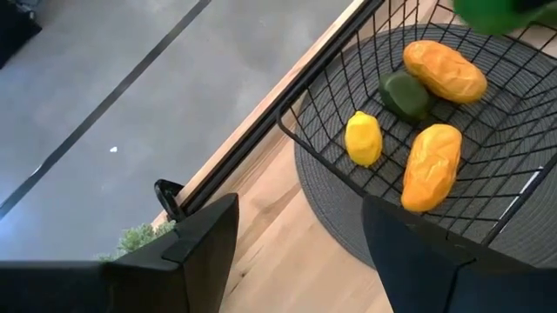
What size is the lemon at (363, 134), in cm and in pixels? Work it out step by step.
Real size ≈ 6.7 cm
Edge pixels: (363, 112), (363, 165)
Size in pixels = 165 − 112 = 53 px
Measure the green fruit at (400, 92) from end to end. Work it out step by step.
Real size ≈ 7.4 cm
Edge pixels: (381, 78), (427, 113)
Size in pixels = √((427 − 381)² + (113 − 78)²) = 58 px
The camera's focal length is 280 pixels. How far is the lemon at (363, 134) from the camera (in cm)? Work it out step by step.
Depth = focal length × real size / size in pixels = 280 × 6.7 / 53 = 35.4 cm
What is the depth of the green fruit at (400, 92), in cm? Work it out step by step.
Depth = focal length × real size / size in pixels = 280 × 7.4 / 58 = 35.7 cm
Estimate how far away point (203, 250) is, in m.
0.068
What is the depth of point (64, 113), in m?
1.734
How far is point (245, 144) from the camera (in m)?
0.421
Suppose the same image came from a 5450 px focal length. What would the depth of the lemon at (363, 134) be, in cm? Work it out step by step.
Depth = focal length × real size / size in pixels = 5450 × 6.7 / 53 = 689.0 cm
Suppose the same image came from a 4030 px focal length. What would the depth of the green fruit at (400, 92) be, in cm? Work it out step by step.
Depth = focal length × real size / size in pixels = 4030 × 7.4 / 58 = 514.2 cm
